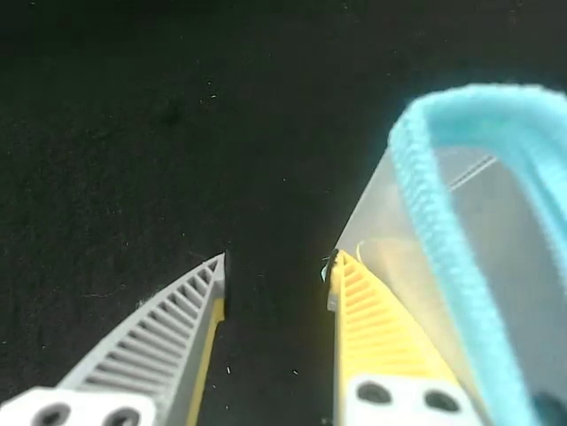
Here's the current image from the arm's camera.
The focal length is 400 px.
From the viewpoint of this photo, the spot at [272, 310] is 26 centimetres away.
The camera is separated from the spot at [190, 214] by 28 centimetres.
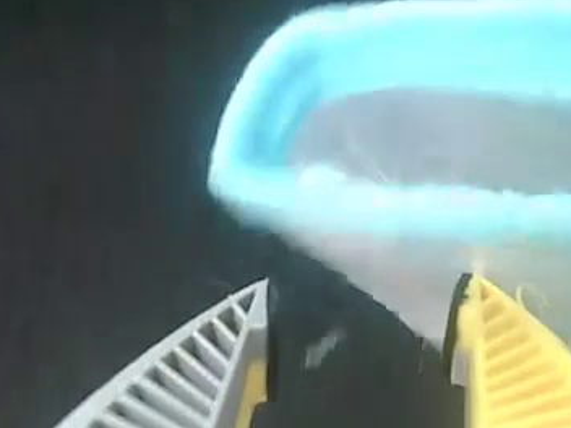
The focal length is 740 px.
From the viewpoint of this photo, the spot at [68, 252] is 34 centimetres away.
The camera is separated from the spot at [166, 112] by 35 centimetres.
